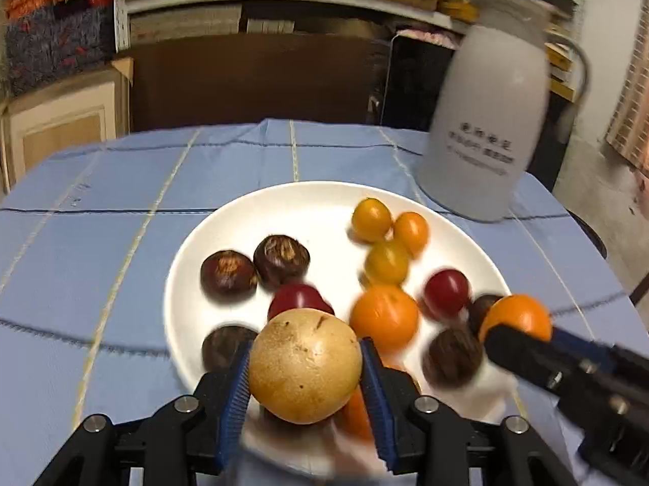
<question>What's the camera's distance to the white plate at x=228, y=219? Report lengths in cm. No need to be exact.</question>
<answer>25 cm from the camera.</answer>
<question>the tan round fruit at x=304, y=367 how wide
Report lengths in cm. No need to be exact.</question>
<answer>4 cm or so.</answer>
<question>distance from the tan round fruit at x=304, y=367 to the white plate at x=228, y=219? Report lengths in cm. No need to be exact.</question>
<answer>Somewhere around 19 cm.</answer>
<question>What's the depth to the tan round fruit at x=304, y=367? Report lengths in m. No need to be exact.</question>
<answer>Maybe 0.09 m.</answer>
